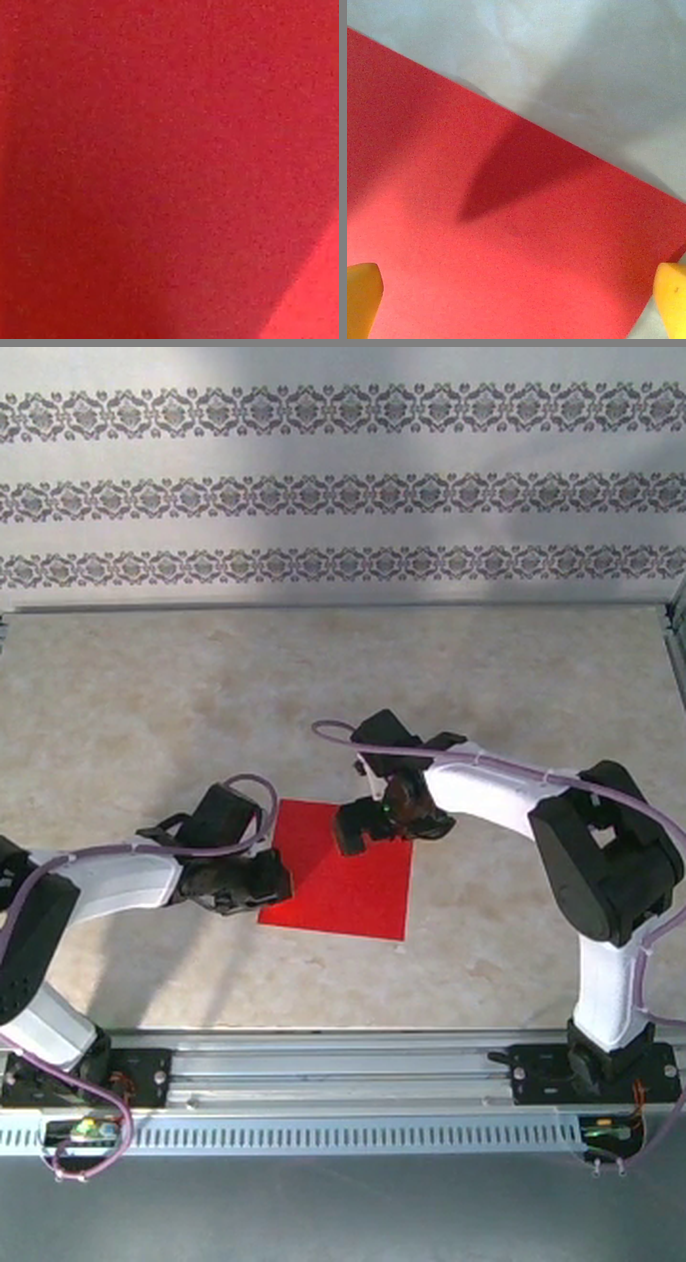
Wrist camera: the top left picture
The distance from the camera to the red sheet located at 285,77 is 9 centimeters.
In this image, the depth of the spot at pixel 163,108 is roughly 8 centimeters.
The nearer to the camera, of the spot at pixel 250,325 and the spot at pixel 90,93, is the spot at pixel 90,93.
